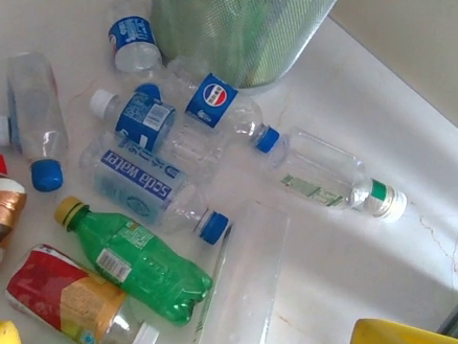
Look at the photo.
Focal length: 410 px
### Based on this camera view, which vertical direction (down or up) decreases the gripper's distance from the bin at (x=261, y=12)? Answer in JSON.
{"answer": "up"}

### Does shifting the gripper leftward increase its distance from the bin at (x=261, y=12)? Answer in JSON.
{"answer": true}

### In the direction the gripper is pointing, would moving 80 centimeters take the fingertips beyond the bin at (x=261, y=12)? Answer in JSON.
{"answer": true}

